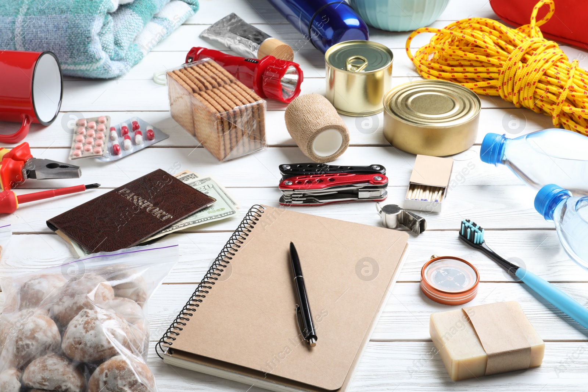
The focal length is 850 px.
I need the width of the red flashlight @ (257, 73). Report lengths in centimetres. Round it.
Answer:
Looks like 4 cm.
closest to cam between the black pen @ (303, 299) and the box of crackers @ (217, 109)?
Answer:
The black pen, I think.
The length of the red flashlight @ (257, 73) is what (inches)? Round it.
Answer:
6 in or so.
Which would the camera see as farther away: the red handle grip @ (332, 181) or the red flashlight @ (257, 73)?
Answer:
My answer is the red flashlight.
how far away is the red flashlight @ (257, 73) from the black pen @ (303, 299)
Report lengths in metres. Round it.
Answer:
That's roughly 0.37 m.
